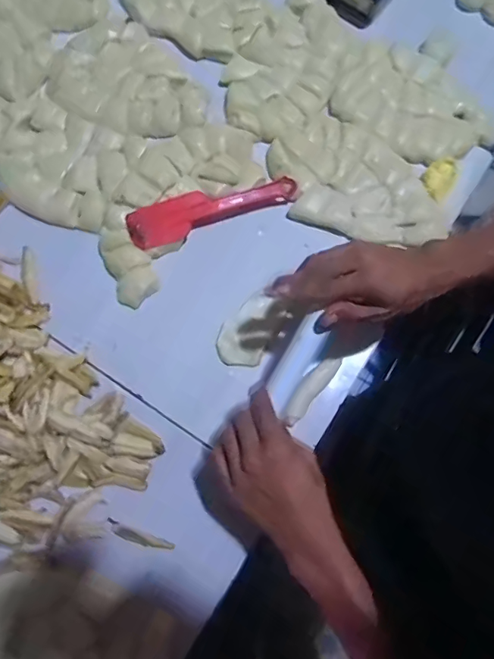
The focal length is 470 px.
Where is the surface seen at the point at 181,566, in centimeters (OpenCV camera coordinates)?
(-7.1, 25.5, 50.5)

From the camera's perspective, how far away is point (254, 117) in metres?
0.58

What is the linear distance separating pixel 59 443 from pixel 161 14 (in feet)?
1.79

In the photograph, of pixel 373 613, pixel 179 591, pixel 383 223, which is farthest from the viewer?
pixel 383 223

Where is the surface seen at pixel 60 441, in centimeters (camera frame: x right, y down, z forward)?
(-19.1, 11.5, 48.1)

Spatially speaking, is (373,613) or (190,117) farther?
(190,117)

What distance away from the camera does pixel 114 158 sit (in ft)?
1.86

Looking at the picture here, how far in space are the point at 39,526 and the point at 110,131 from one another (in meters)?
0.45

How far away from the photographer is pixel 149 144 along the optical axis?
570 millimetres

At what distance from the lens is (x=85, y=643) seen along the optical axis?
1.484 ft

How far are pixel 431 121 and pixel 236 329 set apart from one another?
36.2cm

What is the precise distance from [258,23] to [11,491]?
2.052 feet

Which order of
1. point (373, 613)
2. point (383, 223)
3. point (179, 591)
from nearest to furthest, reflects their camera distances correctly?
1. point (373, 613)
2. point (179, 591)
3. point (383, 223)

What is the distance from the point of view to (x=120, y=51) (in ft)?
1.96

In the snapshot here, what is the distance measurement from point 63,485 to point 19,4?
0.60 meters

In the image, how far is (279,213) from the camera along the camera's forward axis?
0.61m

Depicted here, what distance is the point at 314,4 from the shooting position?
0.61m

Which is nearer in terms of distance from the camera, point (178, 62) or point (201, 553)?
point (201, 553)

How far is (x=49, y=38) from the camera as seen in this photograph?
1.961 feet

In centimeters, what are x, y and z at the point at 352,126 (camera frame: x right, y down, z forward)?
(13.0, -25.0, 57.9)

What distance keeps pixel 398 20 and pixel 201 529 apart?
76.3 cm

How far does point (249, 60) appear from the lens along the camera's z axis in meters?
0.60
